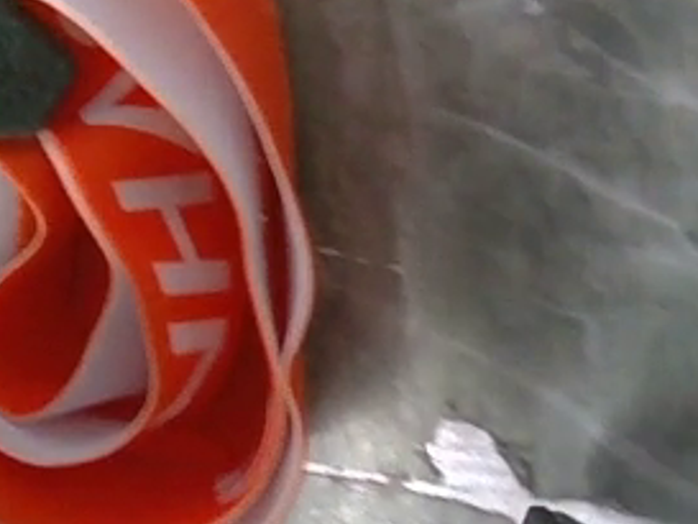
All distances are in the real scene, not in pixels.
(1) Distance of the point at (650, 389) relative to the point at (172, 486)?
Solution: 6.6 cm
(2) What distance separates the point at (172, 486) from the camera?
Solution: 14.5 cm
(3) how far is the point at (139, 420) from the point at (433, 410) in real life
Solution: 4.7 cm
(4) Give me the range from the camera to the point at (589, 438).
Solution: 15.8 cm
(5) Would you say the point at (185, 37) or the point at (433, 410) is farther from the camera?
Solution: The point at (433, 410)
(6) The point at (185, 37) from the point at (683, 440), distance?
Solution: 8.5 cm
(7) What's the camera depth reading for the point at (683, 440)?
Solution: 15.3 cm
